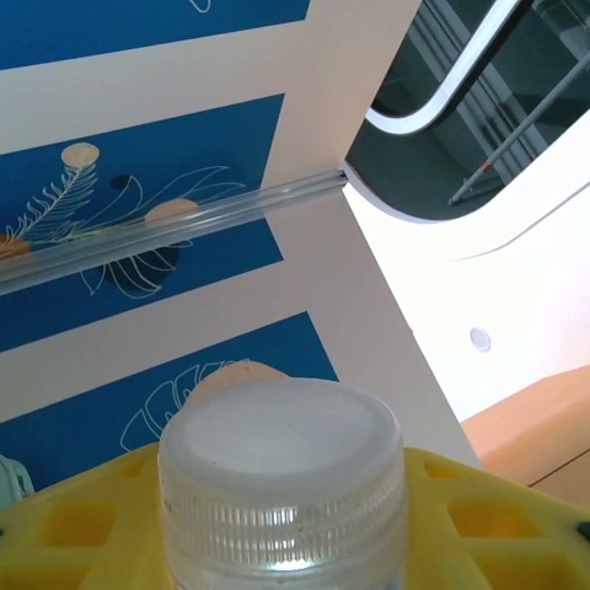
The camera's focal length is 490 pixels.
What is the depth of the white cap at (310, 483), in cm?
7.0
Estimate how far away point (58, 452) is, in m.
0.747
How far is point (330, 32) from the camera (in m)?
0.644
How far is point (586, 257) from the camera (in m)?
1.745
